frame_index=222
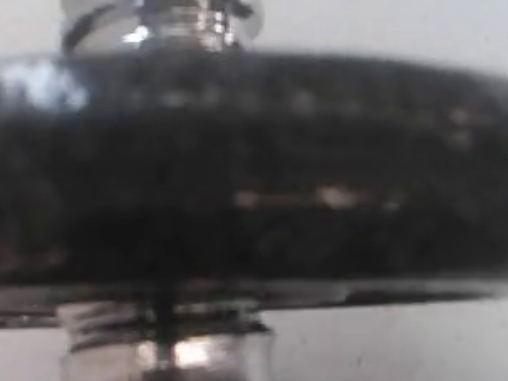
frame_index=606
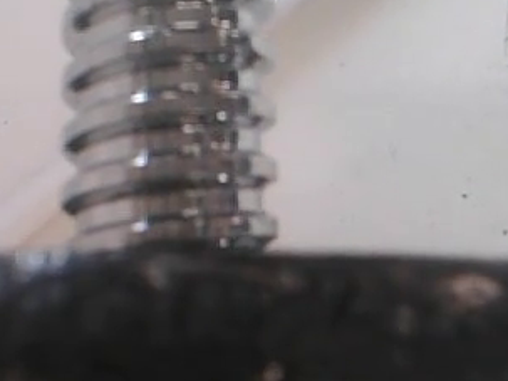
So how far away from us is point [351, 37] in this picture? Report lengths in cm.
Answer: roughly 20.4 centimeters
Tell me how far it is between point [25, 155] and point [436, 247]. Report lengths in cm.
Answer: roughly 10.3 centimeters
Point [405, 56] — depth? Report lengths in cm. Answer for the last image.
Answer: roughly 19.9 centimeters
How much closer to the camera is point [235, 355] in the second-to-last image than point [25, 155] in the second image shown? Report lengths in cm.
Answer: 12.9 centimeters
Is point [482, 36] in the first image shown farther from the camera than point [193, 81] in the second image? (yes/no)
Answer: yes
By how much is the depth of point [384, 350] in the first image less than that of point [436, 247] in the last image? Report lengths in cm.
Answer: 3.6 centimeters
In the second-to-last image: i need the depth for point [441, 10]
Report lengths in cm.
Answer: roughly 16.4 centimeters
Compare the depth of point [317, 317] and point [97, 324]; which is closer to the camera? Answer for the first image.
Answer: point [97, 324]
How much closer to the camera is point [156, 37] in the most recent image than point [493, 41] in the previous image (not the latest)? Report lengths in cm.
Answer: 7.6 centimeters
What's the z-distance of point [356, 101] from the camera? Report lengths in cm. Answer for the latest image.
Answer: roughly 19.7 centimeters
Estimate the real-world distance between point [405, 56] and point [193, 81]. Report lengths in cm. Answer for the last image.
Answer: roughly 12.1 centimeters
